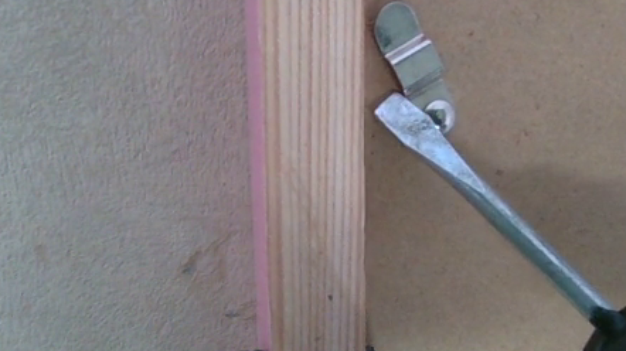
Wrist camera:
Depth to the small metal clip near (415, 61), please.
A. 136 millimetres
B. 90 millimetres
B
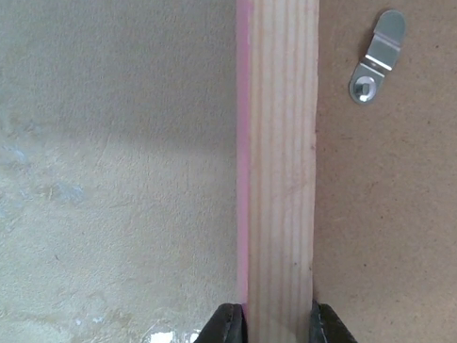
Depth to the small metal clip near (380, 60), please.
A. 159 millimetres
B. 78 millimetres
A
